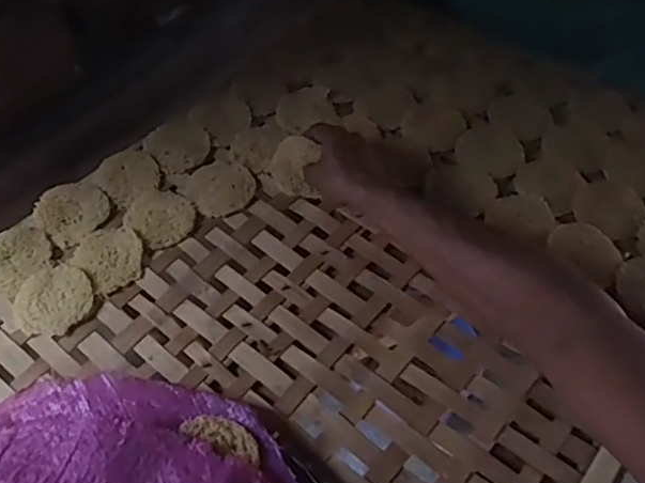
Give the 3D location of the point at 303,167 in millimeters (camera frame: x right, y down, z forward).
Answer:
(-22, -85, 685)

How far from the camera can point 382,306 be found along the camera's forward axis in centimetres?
60.9

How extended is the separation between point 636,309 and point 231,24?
856mm

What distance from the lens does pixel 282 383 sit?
563 mm

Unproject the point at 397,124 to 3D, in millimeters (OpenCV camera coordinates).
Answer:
(93, -146, 746)

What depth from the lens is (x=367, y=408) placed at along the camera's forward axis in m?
0.55

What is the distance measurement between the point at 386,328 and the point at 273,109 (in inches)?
13.26

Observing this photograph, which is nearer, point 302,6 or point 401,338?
point 401,338

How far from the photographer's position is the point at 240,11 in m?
1.12

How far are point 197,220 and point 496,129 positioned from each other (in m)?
0.38

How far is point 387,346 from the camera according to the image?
58.5 centimetres

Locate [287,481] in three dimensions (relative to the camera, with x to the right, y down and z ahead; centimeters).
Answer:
(-2.8, 19.2, 48.8)

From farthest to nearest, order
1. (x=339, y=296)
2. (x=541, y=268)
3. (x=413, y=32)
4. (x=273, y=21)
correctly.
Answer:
1. (x=273, y=21)
2. (x=413, y=32)
3. (x=339, y=296)
4. (x=541, y=268)

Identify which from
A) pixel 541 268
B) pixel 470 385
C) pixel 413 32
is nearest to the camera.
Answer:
pixel 541 268

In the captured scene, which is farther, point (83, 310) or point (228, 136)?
point (228, 136)

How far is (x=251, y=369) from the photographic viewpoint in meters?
0.57

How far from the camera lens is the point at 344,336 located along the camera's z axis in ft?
1.93

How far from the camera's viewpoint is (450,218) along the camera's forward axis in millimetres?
523

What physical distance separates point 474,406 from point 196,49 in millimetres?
795

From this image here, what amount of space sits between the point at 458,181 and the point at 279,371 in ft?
0.99

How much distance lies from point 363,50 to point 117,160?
1.190 ft

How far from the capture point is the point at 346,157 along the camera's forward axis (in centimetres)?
61.1

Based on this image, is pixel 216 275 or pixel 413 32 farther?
pixel 413 32
